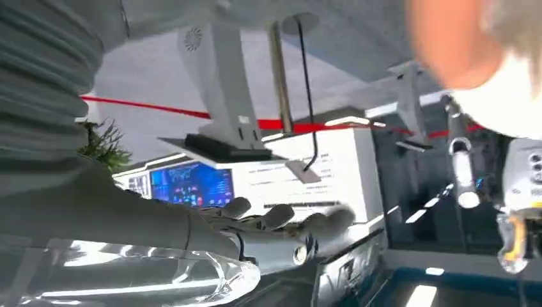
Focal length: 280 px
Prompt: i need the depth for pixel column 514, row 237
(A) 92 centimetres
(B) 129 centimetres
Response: B

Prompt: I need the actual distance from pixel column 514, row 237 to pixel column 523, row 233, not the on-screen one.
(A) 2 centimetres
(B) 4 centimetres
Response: B

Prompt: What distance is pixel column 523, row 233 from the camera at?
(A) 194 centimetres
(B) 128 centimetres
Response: B

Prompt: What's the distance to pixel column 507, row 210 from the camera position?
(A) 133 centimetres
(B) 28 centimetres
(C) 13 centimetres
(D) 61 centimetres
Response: A

